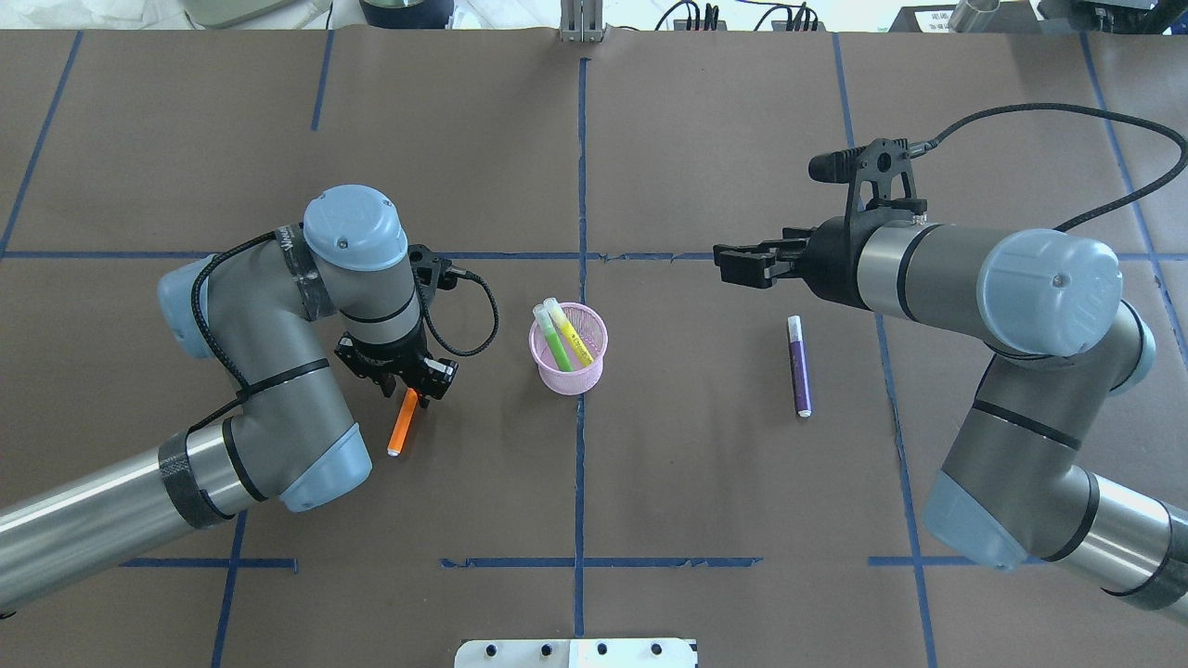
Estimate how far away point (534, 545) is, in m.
0.76
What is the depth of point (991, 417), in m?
0.48
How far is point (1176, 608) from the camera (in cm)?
44.7
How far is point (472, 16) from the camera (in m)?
1.16
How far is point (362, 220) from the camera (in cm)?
52.6
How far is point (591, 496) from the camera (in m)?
0.79
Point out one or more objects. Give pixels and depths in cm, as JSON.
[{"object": "purple highlighter pen", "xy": [800, 371], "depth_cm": 83.3}, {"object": "aluminium frame post", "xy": [582, 21], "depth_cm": 99.2}, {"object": "blue saucepan with lid", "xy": [382, 14], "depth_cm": 110.3}, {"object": "steel cup", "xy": [969, 16], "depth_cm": 107.5}]
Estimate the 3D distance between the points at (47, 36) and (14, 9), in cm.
25.2
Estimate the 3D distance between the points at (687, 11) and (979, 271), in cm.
89.9
